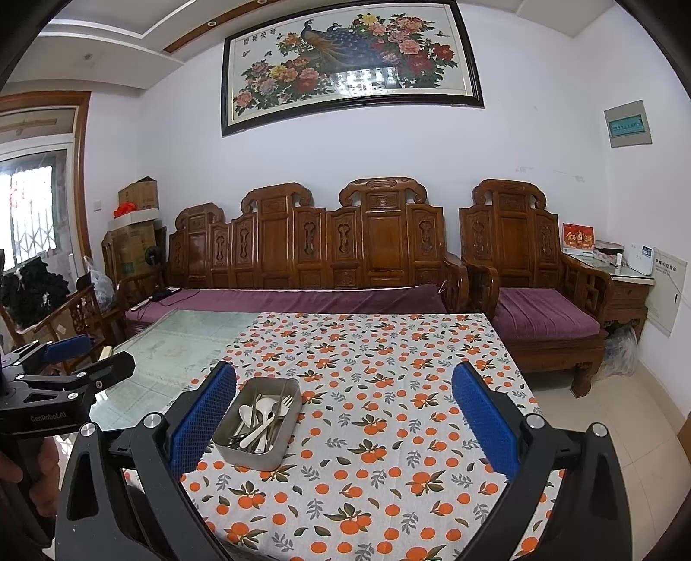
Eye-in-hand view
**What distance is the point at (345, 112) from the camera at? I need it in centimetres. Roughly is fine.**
141 cm.

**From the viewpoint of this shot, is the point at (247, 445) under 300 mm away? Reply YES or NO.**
NO.

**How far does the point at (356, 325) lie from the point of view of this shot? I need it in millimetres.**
888 mm.

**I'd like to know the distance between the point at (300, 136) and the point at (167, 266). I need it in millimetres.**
1511 mm.

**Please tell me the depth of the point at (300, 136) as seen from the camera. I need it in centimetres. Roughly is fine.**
152 cm.

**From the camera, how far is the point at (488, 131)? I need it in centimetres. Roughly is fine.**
125 cm.

